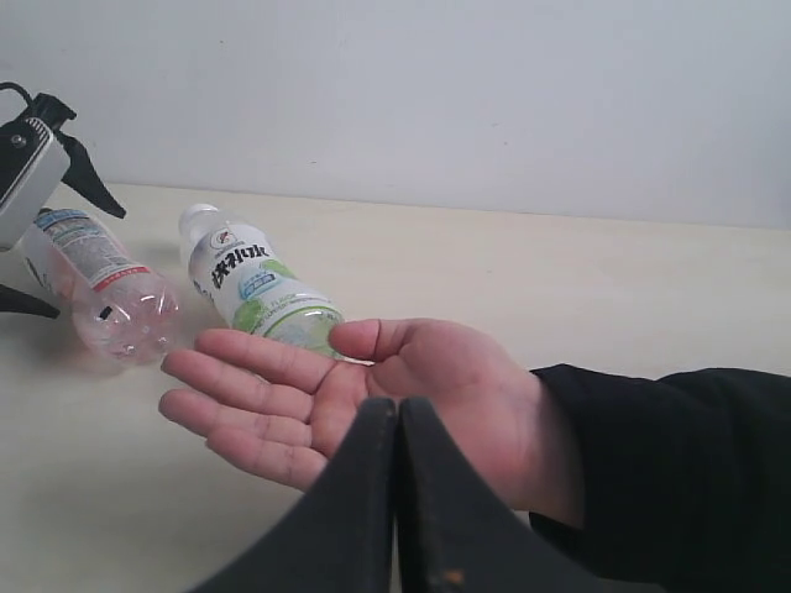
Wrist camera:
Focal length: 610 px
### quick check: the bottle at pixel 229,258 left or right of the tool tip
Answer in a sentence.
To grasp the bottle at pixel 229,258, the jaws have to slide left.

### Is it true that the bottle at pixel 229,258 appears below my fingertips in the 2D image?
No.

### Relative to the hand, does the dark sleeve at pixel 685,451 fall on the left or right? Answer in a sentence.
In the photo, the dark sleeve at pixel 685,451 is found to the right of the gripper.

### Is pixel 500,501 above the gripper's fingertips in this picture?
No.

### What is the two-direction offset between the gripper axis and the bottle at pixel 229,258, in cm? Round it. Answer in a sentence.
Move the gripper 11 cm to the left and 7 cm down.

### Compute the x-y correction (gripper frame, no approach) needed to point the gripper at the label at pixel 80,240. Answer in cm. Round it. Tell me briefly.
You'd move 21 cm to the left and 6 cm down.

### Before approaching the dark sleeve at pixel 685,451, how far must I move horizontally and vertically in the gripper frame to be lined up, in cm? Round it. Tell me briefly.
Go 10 cm to the right and 6 cm down.

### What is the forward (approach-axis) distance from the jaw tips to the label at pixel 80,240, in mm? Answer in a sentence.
The forward distance from the fingertips along the gripper's pointing direction to the label at pixel 80,240 is 306 mm.

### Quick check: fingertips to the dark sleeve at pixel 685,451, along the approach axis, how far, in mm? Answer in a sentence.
Only counting the approach direction, the dark sleeve at pixel 685,451 is forward of the fingertip plane by 79 mm.

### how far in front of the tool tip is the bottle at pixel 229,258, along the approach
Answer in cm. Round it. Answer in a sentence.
Along where the gripper points, the separation between its tips and the bottle at pixel 229,258 is 32 cm.

